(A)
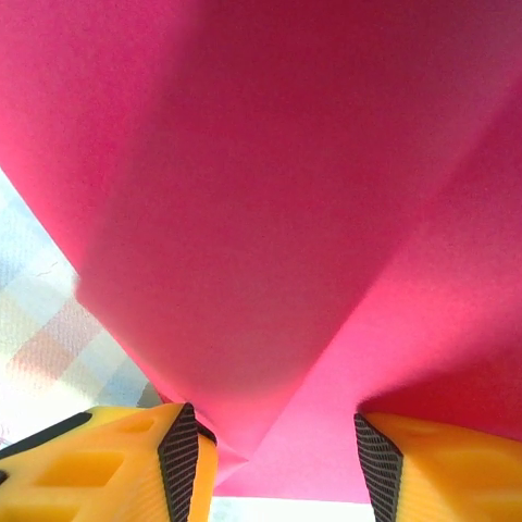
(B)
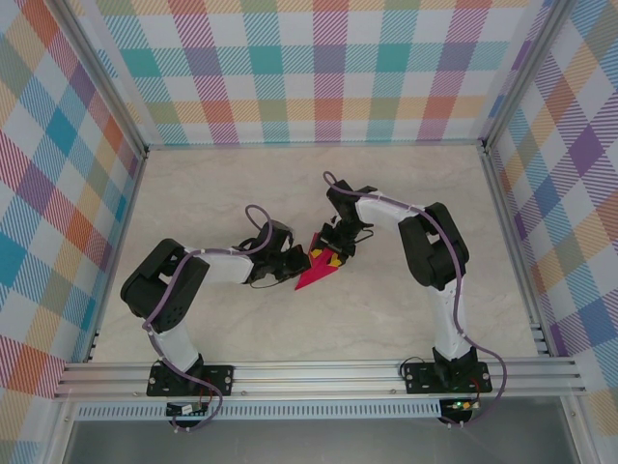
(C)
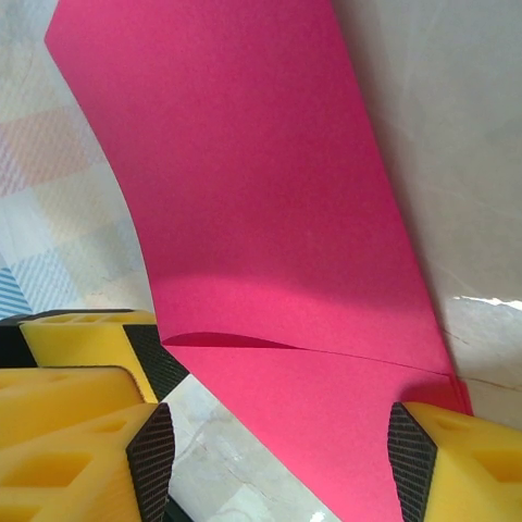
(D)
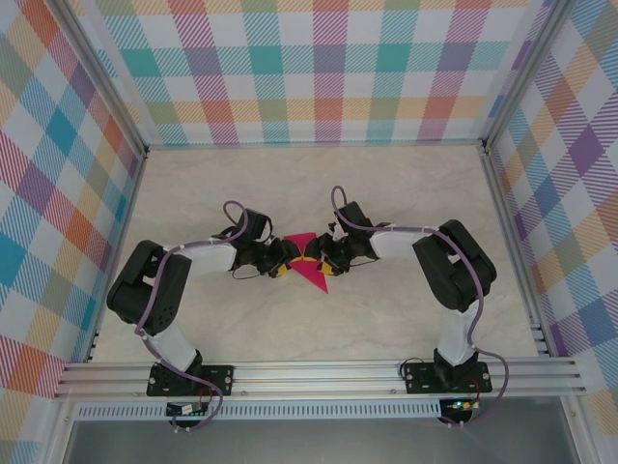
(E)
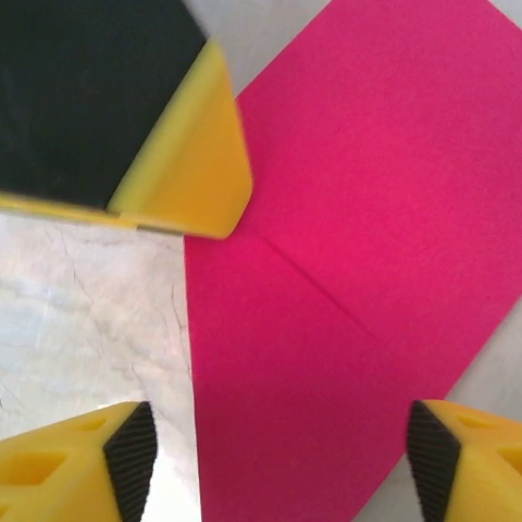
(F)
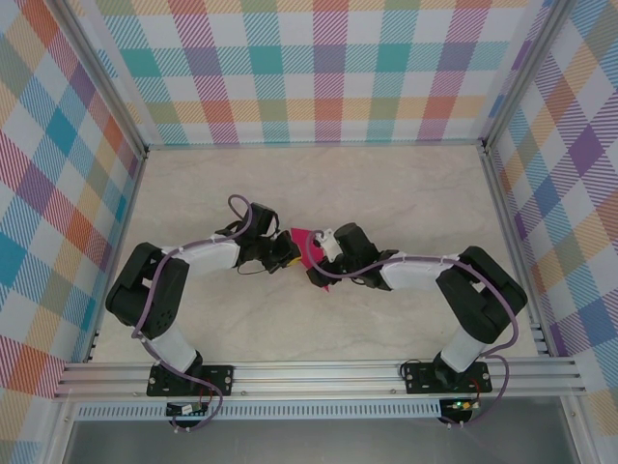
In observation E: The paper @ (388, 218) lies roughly 3 in from the fingertips.
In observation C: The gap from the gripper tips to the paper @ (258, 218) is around 2 in.
